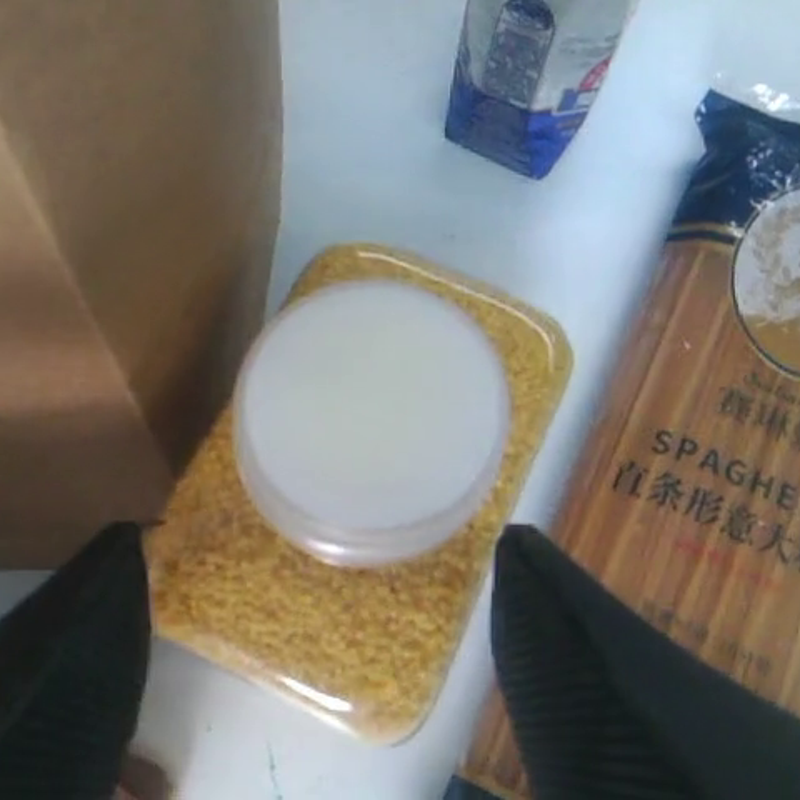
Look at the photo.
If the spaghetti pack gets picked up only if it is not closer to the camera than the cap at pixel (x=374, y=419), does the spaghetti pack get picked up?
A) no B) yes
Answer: B
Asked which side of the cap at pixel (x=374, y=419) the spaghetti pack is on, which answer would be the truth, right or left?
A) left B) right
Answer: B
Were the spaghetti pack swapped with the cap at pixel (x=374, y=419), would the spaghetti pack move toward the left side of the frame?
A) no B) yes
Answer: B
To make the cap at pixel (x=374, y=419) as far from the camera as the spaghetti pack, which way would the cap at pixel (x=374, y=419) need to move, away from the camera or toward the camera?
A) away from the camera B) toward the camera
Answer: A
